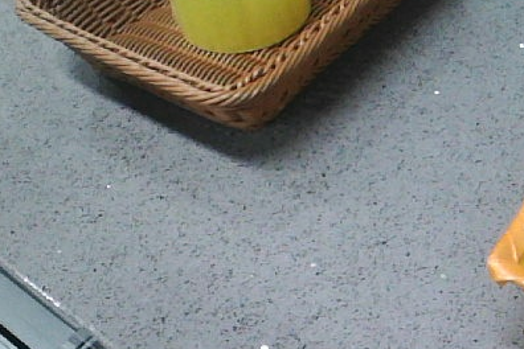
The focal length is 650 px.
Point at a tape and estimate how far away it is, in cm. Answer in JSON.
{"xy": [233, 5], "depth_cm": 48.4}
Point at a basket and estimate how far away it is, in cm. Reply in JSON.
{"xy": [101, 5], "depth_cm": 54.4}
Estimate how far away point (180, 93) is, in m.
0.418
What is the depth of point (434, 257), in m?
0.399
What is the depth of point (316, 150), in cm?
46.5
